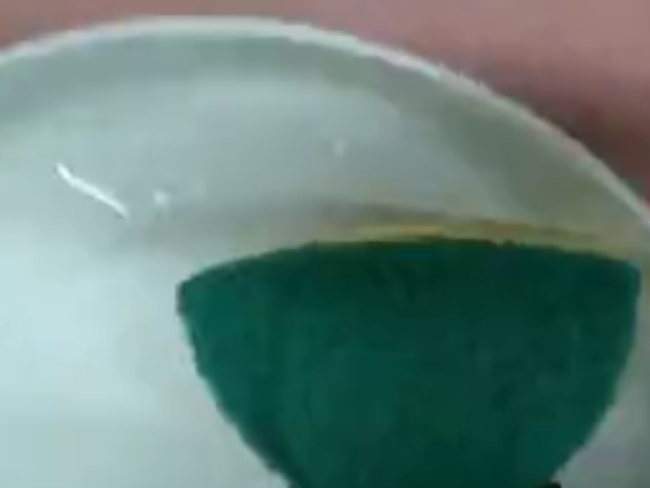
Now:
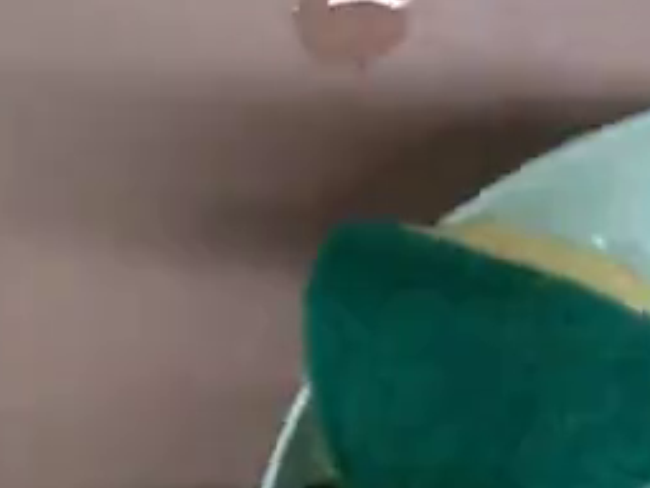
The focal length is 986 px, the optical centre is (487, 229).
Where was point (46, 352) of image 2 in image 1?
out of view
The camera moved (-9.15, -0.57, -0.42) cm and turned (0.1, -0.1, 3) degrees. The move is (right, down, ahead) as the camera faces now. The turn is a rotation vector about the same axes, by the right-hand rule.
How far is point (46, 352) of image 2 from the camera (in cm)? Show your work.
Match in image 1: out of view, so can't triangulate
Depth by eye ≈ 17.6 cm
